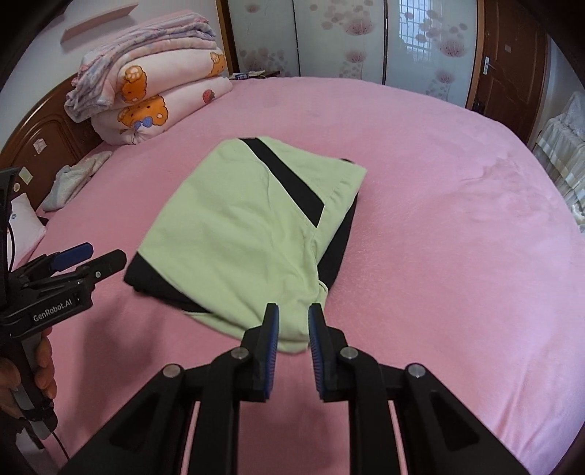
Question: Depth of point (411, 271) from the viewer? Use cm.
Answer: about 23.5cm

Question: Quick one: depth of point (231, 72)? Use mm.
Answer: about 1472mm

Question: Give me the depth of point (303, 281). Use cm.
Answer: about 20.8cm

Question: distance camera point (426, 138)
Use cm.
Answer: about 43.9cm

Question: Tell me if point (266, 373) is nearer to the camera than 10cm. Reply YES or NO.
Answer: YES

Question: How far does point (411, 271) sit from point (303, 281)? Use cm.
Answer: about 13.3cm

